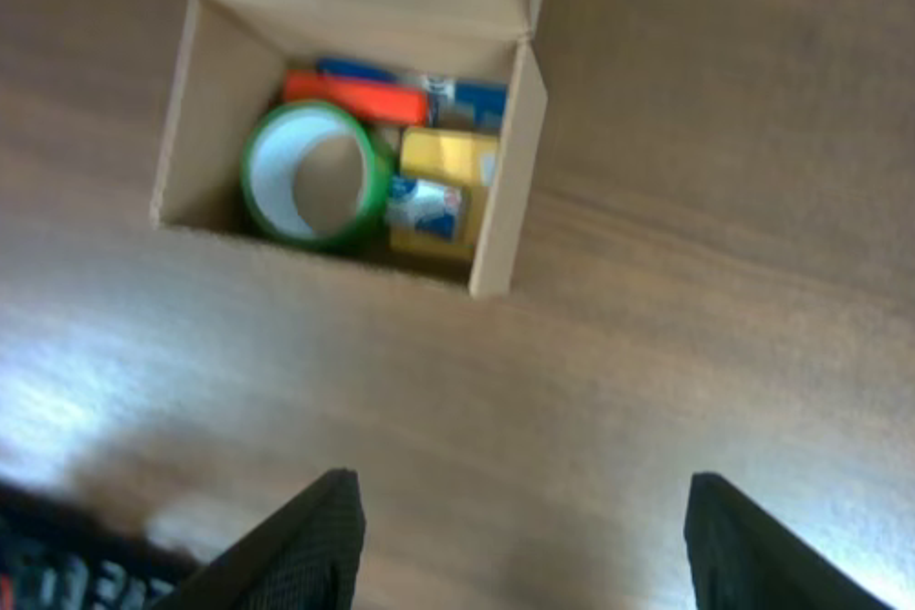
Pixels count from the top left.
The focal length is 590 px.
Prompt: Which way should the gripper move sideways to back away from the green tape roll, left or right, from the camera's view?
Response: right

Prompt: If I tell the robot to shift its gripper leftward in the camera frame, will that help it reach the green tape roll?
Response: yes

